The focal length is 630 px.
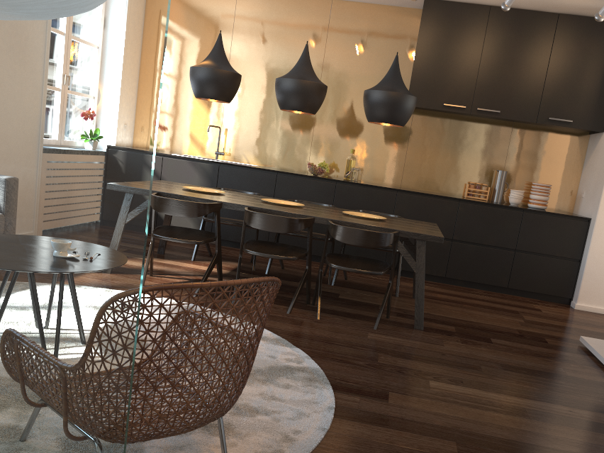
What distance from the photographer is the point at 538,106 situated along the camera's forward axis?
20.8ft

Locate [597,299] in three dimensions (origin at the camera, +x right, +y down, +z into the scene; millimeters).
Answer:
(2875, 710, 6052)

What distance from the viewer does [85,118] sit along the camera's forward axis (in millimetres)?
933

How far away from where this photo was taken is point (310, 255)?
14.9 ft

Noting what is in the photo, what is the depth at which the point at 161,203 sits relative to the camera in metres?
4.36

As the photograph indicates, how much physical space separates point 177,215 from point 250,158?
308cm

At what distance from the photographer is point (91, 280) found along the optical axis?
0.96 metres

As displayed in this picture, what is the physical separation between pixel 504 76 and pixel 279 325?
383 cm

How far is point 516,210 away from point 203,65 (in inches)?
132

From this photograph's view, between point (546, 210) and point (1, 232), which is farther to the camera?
point (546, 210)

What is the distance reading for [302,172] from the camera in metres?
7.15

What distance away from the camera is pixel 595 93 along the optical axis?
6.25 metres

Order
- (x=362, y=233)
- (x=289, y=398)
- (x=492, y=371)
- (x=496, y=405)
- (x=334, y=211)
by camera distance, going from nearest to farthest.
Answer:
(x=289, y=398), (x=496, y=405), (x=492, y=371), (x=362, y=233), (x=334, y=211)

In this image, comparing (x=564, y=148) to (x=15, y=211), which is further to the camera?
(x=564, y=148)

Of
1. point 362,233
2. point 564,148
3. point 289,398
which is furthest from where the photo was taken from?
point 564,148

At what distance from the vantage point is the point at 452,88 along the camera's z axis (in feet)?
21.2

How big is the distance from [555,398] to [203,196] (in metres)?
2.78

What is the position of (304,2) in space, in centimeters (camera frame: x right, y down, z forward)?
(3, -246, 709)

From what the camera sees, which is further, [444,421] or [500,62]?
[500,62]

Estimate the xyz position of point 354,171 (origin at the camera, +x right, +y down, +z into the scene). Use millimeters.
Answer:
(566, -596, 6861)

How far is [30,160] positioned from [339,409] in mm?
2135

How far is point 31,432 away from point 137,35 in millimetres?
644

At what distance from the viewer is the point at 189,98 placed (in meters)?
7.40
